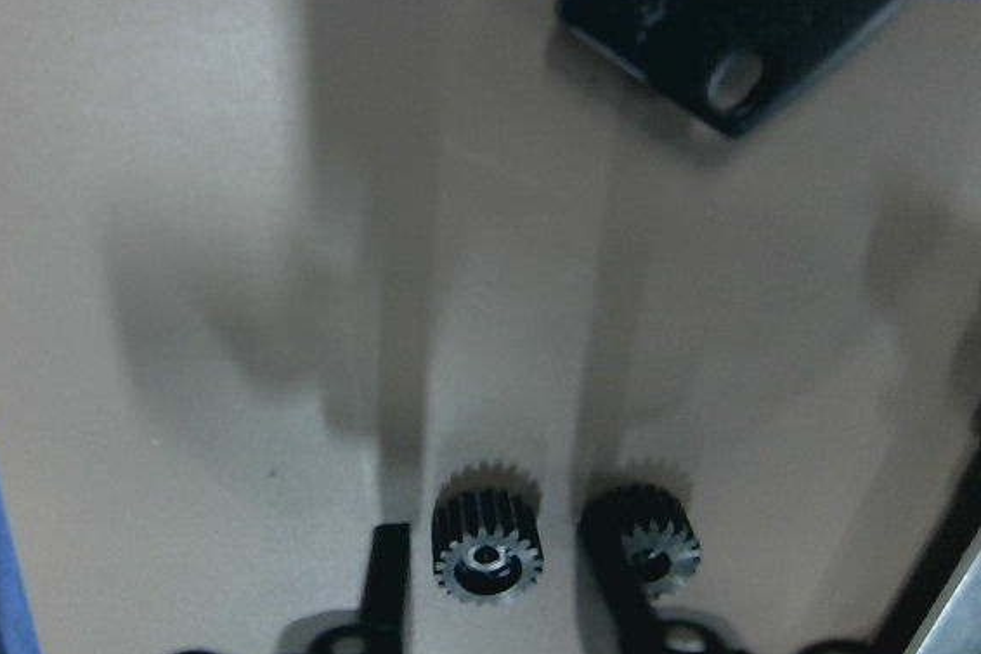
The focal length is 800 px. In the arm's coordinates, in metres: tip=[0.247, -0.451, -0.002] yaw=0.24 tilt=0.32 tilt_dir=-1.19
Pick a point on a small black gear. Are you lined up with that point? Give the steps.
Small black gear: at (487, 559)
Going straight down, the gripper lands at: (493, 572)
Error right in the image ≈ 0.000 m
Error up in the image ≈ 0.003 m
Image right, in the arm's axes = (cos(yaw), sin(yaw)) = (cos(0.24), sin(0.24)) = (0.971, 0.238)
Image up, in the arm's axes = (-sin(yaw), cos(yaw)) = (-0.238, 0.971)
Move = error right · image right + error up · image up = 0.000 · (0.971, 0.238) + 0.003 · (-0.238, 0.971) = (-0.001, 0.003) m
New position = tip + move = (0.247, -0.451) + (-0.001, 0.003) = (0.246, -0.448) m
Distance to move = √((-0.001)² + 0.003²) = 0.003 m
Lined up (within 0.02 m)? 0.003 < 0.02, so yes
